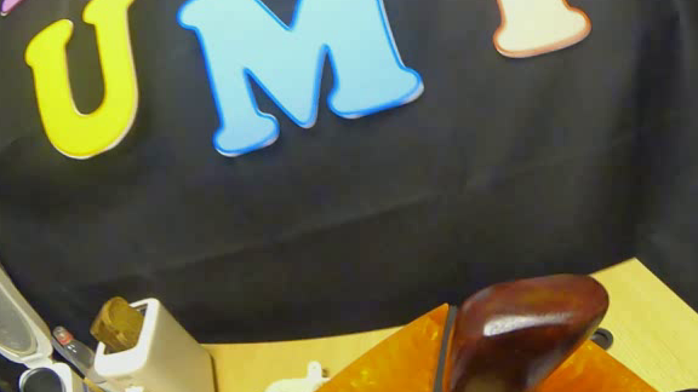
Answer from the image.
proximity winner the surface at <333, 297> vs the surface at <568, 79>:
The surface at <568, 79>
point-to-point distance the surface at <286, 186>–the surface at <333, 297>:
0.23 m
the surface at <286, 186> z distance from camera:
0.62 m
